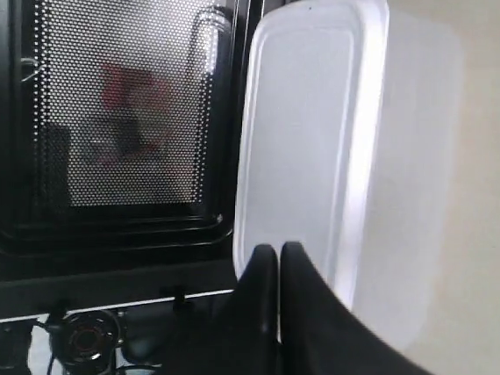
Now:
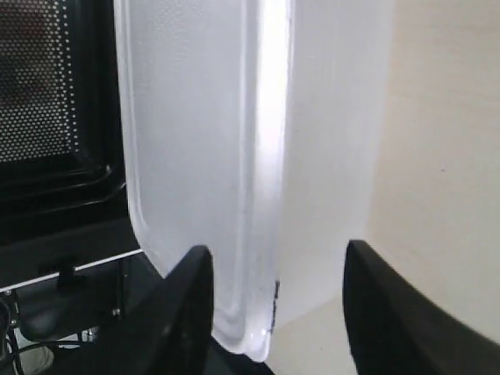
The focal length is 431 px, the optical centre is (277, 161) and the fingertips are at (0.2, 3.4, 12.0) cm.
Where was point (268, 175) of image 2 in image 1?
[352, 230]
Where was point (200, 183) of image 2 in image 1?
[297, 232]
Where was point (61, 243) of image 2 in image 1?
[177, 273]
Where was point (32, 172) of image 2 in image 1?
[158, 213]
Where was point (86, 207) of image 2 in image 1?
[199, 246]
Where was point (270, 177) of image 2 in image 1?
[353, 232]
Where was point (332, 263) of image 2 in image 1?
[405, 316]
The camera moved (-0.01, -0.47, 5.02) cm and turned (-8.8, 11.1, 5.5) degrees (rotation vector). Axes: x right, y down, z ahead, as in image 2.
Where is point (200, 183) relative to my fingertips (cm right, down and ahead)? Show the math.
In image 1: (297, 232)
Lens distortion: small
With the camera's turn undone = (297, 232) rotated by (8.8, -11.1, -5.5) degrees = (217, 167)
Parallax in x = 217 − 200 = 17 px
Pixels from centre = 217 − 277 = -60 px
Depth = (focal length × move right − pixels from centre × move ahead) / parallax = (431 × (-0.01) − (-60) × 5.02) / 17 = (-4.31 − (-301.2)) / 17 = 296.89 / 17 = 17.5 cm
Right of the camera = (x − centre x) × depth / focal length = (200 − 277) × 17.5 / 431 = -3.1 cm
Down from the camera = (y − centre y) × depth / focal length = (183 − 161) × 17.5 / 431 = 0.9 cm
Offset = (right, down, depth) − fingertips = (-3.1, 0.9, 17.5) − (0.2, 3.4, 12.0) = (-3.3, -2.5, 5.5) cm
If I closed now, would that point be between the fingertips? no
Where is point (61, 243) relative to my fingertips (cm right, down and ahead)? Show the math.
In image 1: (177, 273)
Lens distortion: small
With the camera's turn undone = (177, 273) rotated by (8.8, -11.1, -5.5) degrees = (97, 223)
Parallax in x = 97 − 61 = 36 px
Pixels from centre = 97 − 277 = -180 px
Depth = (focal length × move right − pixels from centre × move ahead) / parallax = (431 × (-0.01) − (-180) × 5.02) / 36 = (-4.31 − (-903.6)) / 36 = 899.29 / 36 = 25.0 cm
Right of the camera ≈ -12.3 cm
Down from the camera ≈ 4.7 cm
Offset = (right, down, depth) − fingertips = (-12.3, 4.7, 25.0) − (0.2, 3.4, 12.0) = (-12.5, 1.3, 13.0) cm
If I closed now, would that point be between the fingertips? no
